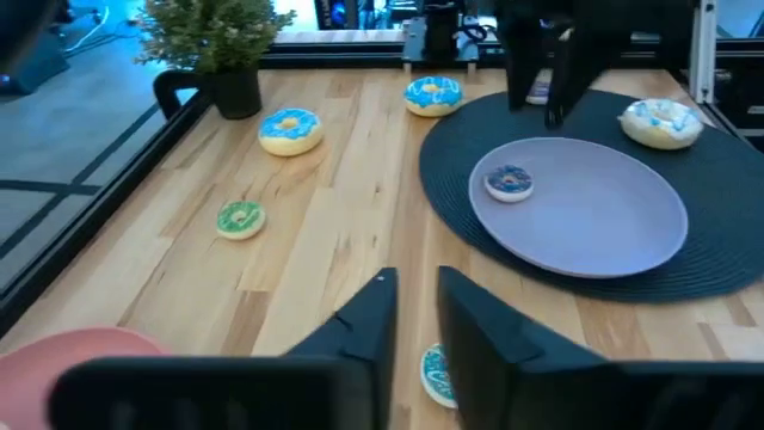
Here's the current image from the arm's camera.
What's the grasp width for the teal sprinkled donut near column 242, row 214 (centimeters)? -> 5cm
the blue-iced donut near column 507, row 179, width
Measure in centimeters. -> 5cm
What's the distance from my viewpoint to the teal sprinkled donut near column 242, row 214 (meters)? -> 0.41m
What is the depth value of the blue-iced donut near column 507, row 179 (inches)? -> 16in
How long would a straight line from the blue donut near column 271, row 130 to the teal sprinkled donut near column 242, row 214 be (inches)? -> 6in
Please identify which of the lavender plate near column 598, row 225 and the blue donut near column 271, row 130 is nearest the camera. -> the lavender plate
